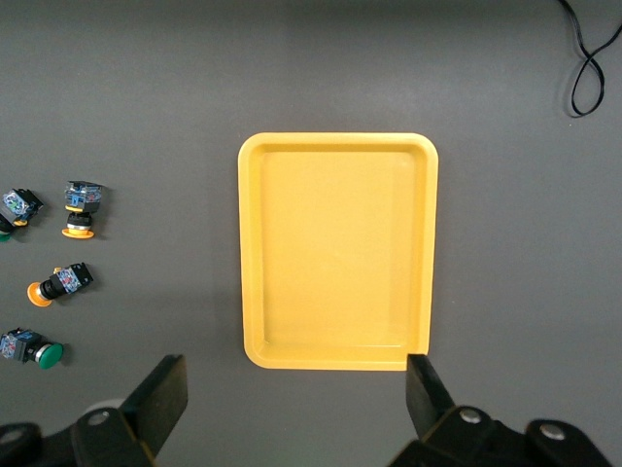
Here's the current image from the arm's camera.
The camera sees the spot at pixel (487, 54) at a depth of 19.5 in.
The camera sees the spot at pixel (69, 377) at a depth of 23.6 in.
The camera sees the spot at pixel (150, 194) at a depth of 21.6 in.
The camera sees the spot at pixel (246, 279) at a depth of 20.8 in.
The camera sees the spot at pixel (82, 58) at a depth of 20.5 in.
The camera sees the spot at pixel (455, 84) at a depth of 19.8 in.
